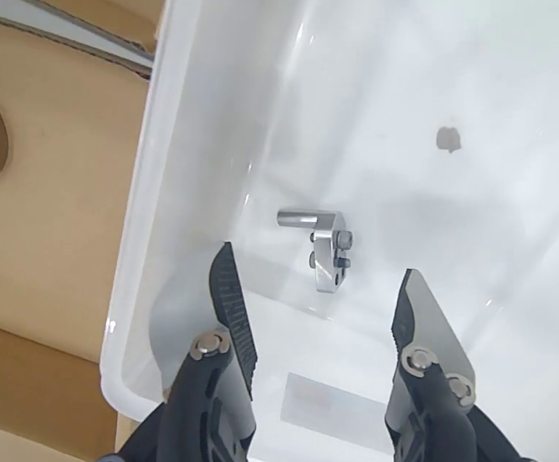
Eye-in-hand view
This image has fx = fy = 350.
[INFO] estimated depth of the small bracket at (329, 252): 169 mm
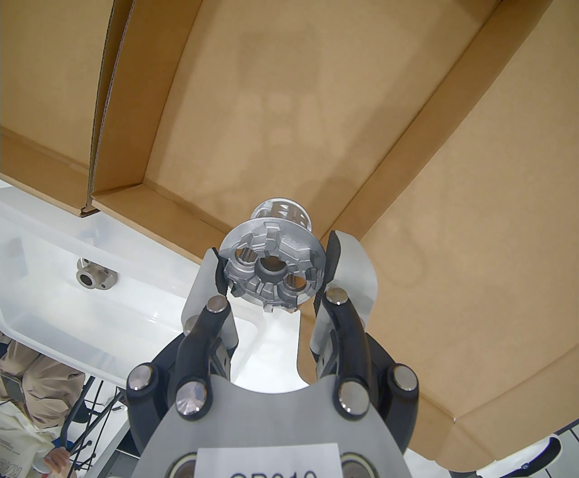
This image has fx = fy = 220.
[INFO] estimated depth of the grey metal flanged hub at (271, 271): 109 mm
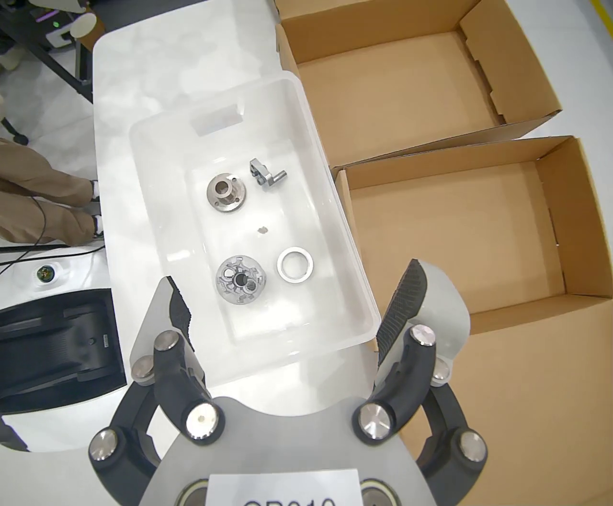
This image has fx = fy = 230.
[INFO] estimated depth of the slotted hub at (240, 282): 273 mm
